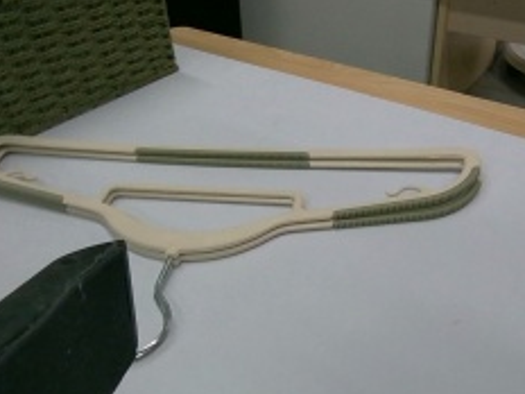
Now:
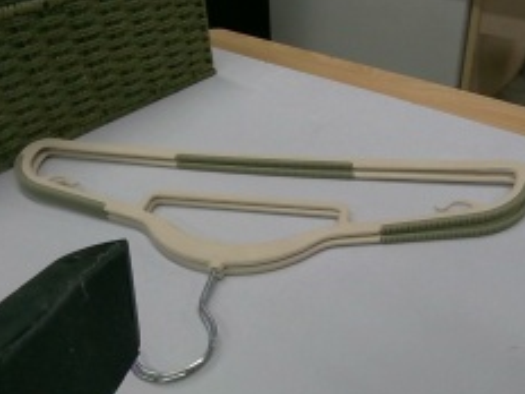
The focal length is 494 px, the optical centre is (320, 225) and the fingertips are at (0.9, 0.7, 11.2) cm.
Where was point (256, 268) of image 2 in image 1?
[212, 254]
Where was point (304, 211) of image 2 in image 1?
[259, 200]
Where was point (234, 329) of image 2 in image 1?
[190, 314]
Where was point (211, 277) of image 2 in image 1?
[167, 264]
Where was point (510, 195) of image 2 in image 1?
[458, 180]
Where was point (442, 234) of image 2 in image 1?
[392, 218]
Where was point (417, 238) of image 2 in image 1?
[369, 223]
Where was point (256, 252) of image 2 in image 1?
[212, 239]
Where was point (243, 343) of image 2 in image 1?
[201, 328]
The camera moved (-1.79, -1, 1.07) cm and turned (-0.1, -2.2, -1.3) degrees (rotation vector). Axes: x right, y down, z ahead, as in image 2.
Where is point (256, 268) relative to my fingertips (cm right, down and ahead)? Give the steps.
In image 1: (212, 254)
Lens distortion: small
With the camera's turn undone = (212, 254) rotated by (0.1, 2.2, 1.3) degrees = (231, 251)
Parallax in x = 231 - 256 = -25 px
Pixels from centre = 231 - 320 = -89 px
Depth = (focal length · move right - pixels from centre · move ahead) / parallax = (494 · (-1.79) - (-89) · 1.07) / (-25) = (-884.26 - (-95.23)) / (-25) = -789.03 / (-25) = 31.6 cm
Right of the camera = (x - centre x) · depth / focal length = (256 - 320) · 31.6 / 494 = -4.1 cm
Down from the camera = (y - centre y) · depth / focal length = (268 - 225) · 31.6 / 494 = 2.8 cm
Offset = (right, down, depth) - fingertips = (-4.1, 2.8, 31.6) - (0.9, 0.7, 11.2) = (-5.0, 2.1, 20.4) cm
Would the fingertips close on that exact spot? no
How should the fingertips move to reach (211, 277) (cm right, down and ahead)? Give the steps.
In image 1: (167, 264)
Lens distortion: small
With the camera's turn undone = (167, 264) rotated by (0.1, 2.2, 1.3) degrees = (187, 259)
Parallax in x = 187 - 211 = -24 px
Pixels from centre = 187 - 320 = -133 px
Depth = (focal length · move right - pixels from centre · move ahead) / parallax = (494 · (-1.79) - (-133) · 1.07) / (-24) = (-884.26 - (-142.31)) / (-24) = -741.95 / (-24) = 30.9 cm
Right of the camera = (x - centre x) · depth / focal length = (211 - 320) · 30.9 / 494 = -6.8 cm
Down from the camera = (y - centre y) · depth / focal length = (277 - 225) · 30.9 / 494 = 3.3 cm
Offset = (right, down, depth) - fingertips = (-6.8, 3.3, 30.9) - (0.9, 0.7, 11.2) = (-7.7, 2.6, 19.7) cm
Would the fingertips close on that exact spot? no
